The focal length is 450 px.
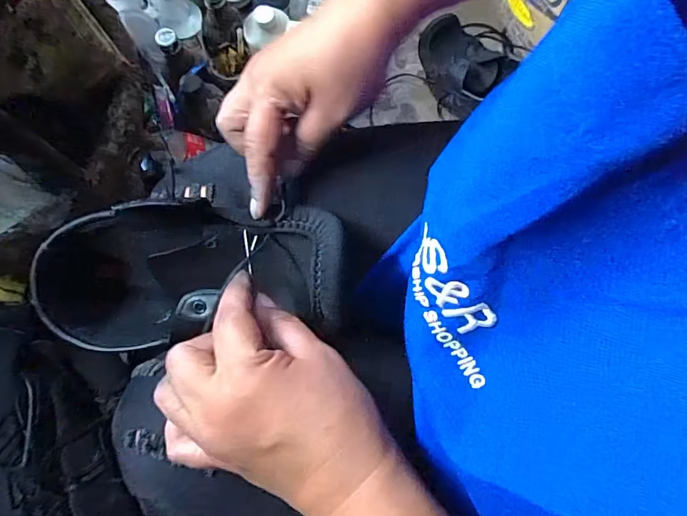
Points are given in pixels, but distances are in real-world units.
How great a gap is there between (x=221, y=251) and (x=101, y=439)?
425mm

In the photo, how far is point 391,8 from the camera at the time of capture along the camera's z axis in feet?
0.785

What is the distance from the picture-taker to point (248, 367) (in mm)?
205

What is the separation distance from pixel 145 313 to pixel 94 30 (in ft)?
1.011

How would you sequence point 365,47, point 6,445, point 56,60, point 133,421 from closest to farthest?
1. point 365,47
2. point 133,421
3. point 56,60
4. point 6,445

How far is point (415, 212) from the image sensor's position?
298 mm

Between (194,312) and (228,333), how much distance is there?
9.2 centimetres

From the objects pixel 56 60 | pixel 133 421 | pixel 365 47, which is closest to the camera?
pixel 365 47

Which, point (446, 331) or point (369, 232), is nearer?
point (446, 331)

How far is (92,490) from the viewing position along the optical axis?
1.792 feet

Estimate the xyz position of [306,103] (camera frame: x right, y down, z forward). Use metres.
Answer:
(-0.021, -0.088, 0.255)

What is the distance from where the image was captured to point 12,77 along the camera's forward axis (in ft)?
1.517

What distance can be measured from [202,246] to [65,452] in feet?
1.382

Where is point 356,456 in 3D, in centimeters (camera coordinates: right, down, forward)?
(0.6, 8.9, 20.2)

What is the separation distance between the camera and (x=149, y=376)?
11.68 inches

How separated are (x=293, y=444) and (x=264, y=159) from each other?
6.20 inches

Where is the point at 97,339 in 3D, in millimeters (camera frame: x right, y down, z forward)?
(-183, 61, 335)

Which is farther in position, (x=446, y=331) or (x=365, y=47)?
(x=365, y=47)

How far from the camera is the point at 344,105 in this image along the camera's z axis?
0.841 ft

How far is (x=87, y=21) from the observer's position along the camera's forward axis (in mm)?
463

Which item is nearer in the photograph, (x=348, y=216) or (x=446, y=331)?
(x=446, y=331)

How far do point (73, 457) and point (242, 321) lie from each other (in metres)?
0.469

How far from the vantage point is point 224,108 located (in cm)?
28.0
